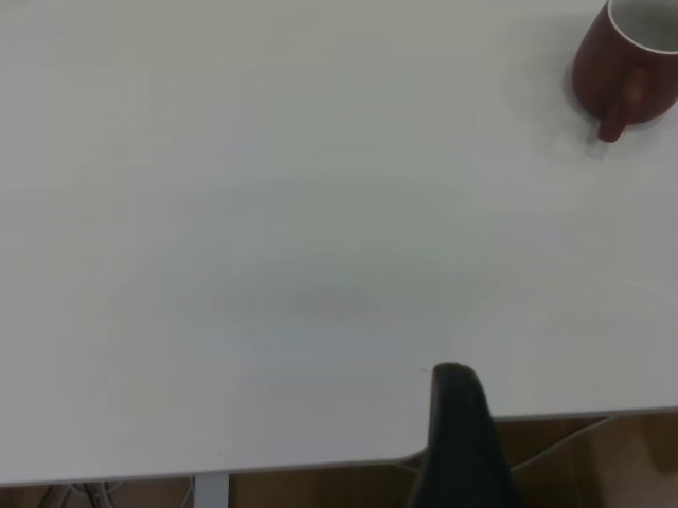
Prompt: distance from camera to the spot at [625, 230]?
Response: In camera coordinates, the spot at [625, 230] has a depth of 528 mm.

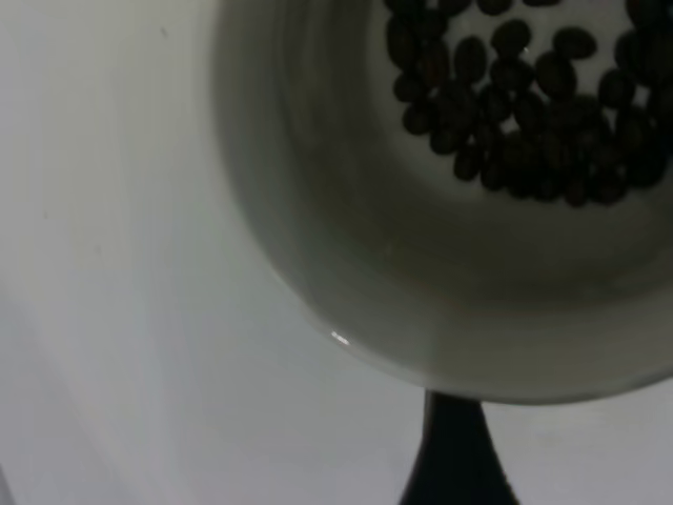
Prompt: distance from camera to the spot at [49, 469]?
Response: In camera coordinates, the spot at [49, 469] has a depth of 373 mm.

